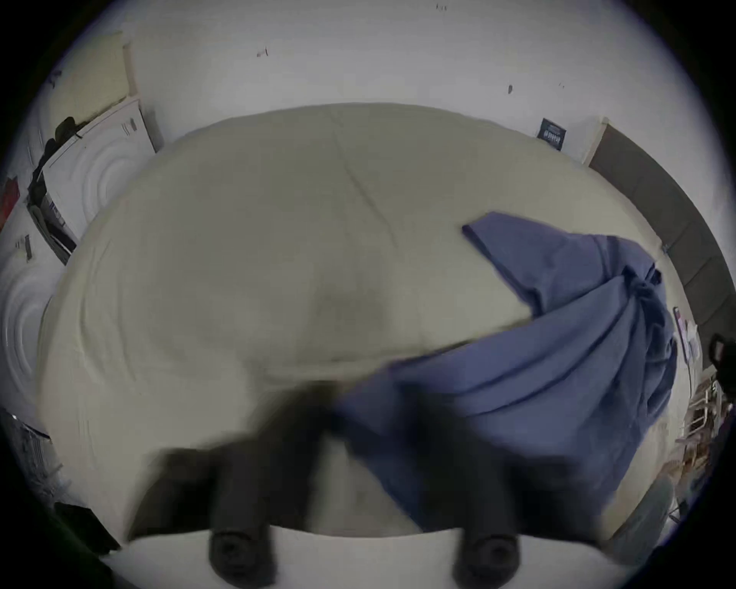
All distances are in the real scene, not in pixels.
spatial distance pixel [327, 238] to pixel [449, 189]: 149 millimetres
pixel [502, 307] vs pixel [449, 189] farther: Pixel [449, 189]
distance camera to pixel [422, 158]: 254 millimetres
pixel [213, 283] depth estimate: 141 millimetres
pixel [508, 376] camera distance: 119 millimetres
